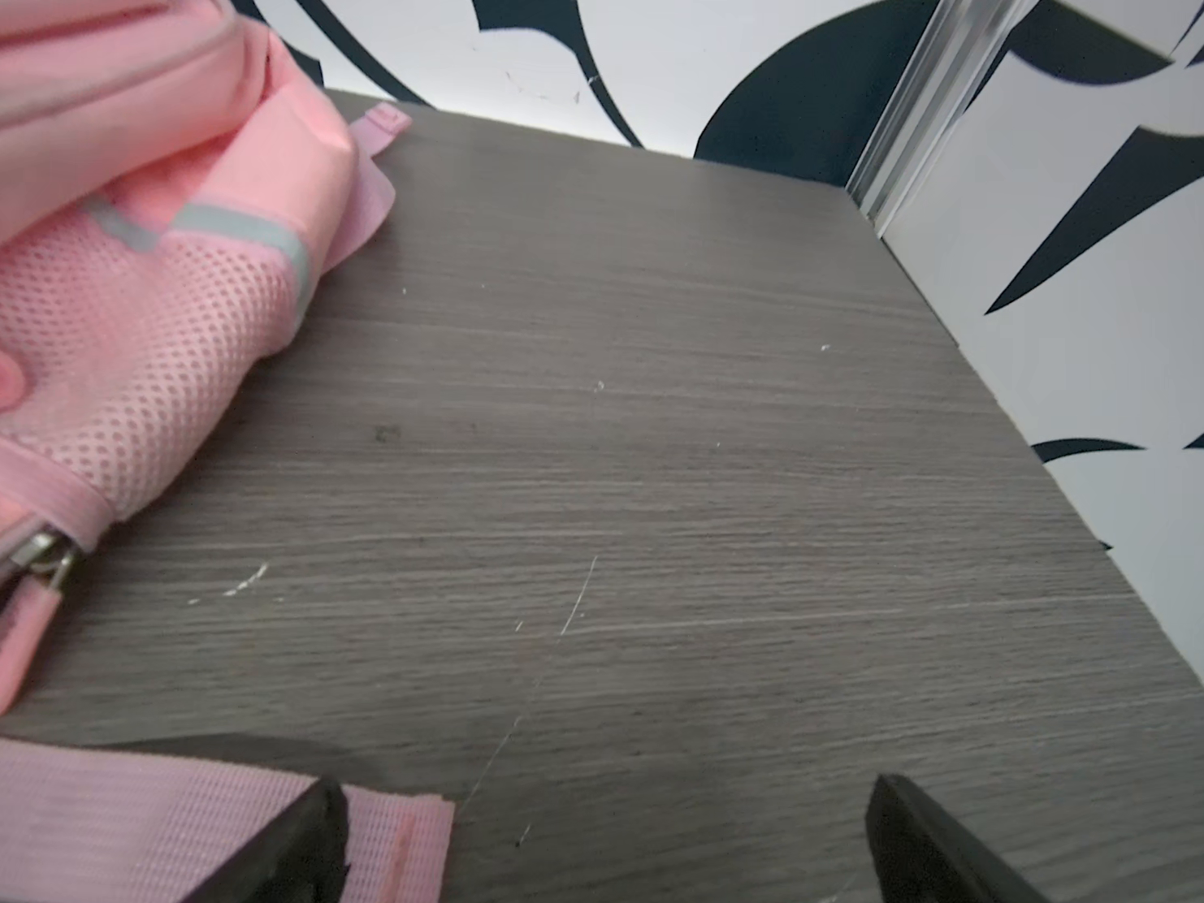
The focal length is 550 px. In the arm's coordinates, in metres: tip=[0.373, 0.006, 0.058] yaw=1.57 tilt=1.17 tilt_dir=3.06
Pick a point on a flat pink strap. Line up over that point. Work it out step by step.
Flat pink strap: at (121, 818)
Where the gripper would land: (580, 849)
Error right in the image ≈ -0.098 m
Error up in the image ≈ 0.004 m
Image right, in the arm's axes = (cos(yaw), sin(yaw)) = (cos(1.57), sin(1.57)) = (0.001, 1.000)
Image up, in the arm's axes = (-sin(yaw), cos(yaw)) = (-1.000, 0.001)
Move = error right · image right + error up · image up = -0.098 · (0.001, 1.000) + 0.004 · (-1.000, 0.001) = (-0.004, -0.098) m
Goal = tip + move = (0.373, 0.006) + (-0.004, -0.098) = (0.369, -0.092) m
Distance to move = √((-0.004)² + (-0.098)²) = 0.098 m
Lined up to begin with (within 0.02 m)? 0.098 ≥ 0.02, so no
